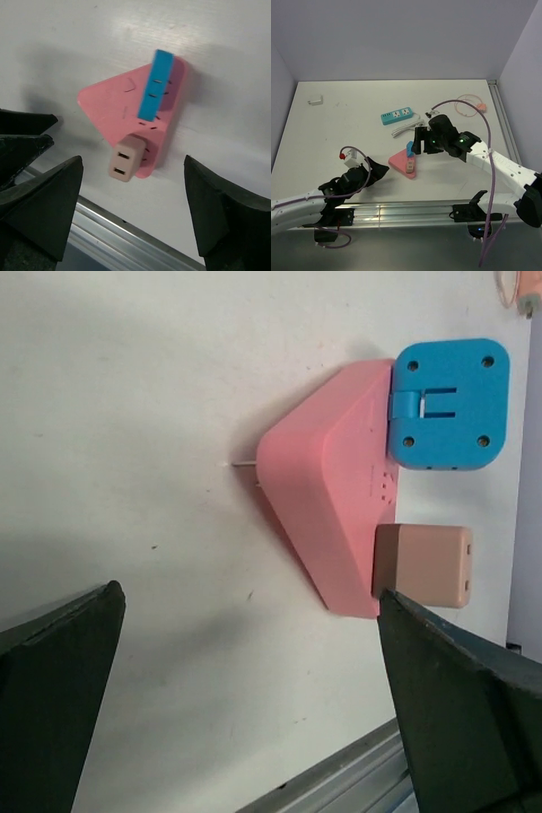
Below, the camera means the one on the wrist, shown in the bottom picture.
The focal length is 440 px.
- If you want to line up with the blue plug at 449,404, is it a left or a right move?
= right
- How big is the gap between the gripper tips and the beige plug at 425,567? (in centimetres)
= 11.1
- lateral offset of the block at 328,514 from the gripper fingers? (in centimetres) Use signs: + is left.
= -3.2
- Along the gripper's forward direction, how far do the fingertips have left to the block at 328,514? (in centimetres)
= 5.1
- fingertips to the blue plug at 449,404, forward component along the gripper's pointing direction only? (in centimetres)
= 11.9
